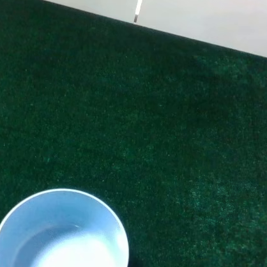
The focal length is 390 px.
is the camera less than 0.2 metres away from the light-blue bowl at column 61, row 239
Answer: no
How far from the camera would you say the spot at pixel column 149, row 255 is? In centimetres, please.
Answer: about 39.7 centimetres
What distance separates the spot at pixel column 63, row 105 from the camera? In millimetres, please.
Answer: about 513 millimetres
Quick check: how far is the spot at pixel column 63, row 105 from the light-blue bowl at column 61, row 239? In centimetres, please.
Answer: about 19.4 centimetres
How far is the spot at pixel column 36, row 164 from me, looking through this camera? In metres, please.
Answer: about 0.443 metres
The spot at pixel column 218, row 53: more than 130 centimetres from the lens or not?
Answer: no
